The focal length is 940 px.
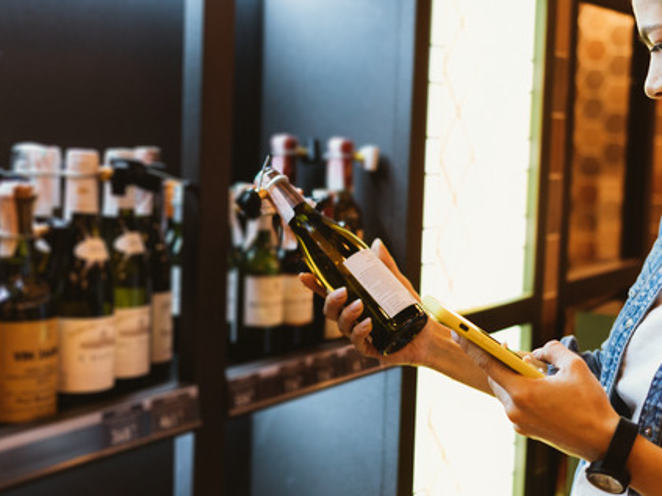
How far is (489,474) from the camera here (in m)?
2.55

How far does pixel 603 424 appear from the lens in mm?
1064

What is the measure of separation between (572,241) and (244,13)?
1.49m

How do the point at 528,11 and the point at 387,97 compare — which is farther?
the point at 528,11

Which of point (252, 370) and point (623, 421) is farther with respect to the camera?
point (252, 370)

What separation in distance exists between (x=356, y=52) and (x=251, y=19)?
32 centimetres

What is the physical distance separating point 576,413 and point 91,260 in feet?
2.94

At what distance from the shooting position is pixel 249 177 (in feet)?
7.44

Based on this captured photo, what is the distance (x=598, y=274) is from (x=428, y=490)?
108cm

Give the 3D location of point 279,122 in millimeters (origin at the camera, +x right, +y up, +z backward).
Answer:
(-119, 293, -2213)

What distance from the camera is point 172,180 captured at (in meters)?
1.62

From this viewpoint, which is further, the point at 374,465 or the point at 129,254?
the point at 374,465

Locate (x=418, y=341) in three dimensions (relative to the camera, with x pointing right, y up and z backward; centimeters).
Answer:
(13, -14, -136)

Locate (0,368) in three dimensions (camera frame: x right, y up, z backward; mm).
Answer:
(-458, -167, -1379)

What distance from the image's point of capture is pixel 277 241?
1.91m

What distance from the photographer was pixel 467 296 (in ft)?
7.60

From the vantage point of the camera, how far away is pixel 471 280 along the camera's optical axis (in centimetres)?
233

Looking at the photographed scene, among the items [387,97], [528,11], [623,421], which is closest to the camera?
[623,421]

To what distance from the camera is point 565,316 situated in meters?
2.73

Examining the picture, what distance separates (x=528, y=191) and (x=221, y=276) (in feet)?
3.80

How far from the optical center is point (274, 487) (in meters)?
2.25

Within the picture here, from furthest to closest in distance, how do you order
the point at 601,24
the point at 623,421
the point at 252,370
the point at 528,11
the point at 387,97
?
the point at 601,24 > the point at 528,11 > the point at 387,97 > the point at 252,370 > the point at 623,421

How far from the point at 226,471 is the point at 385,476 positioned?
433mm
